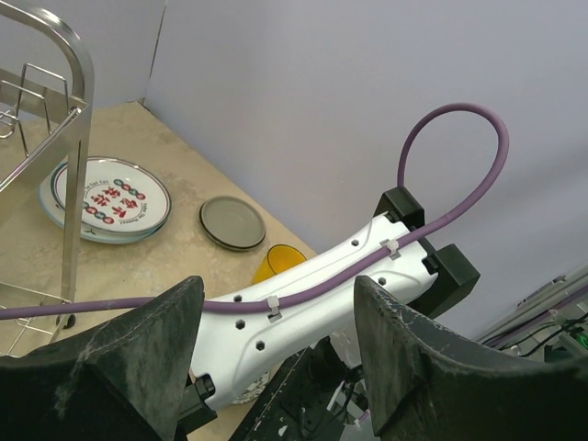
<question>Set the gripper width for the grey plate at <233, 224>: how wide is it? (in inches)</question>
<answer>I'd put it at 5.7 in.</answer>
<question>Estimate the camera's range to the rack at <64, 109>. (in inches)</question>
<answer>Roughly 11.1 in from the viewpoint.</answer>
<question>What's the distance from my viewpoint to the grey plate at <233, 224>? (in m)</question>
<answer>Depth: 0.778 m.</answer>
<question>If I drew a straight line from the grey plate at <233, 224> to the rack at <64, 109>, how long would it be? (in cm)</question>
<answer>My estimate is 50.6 cm.</answer>
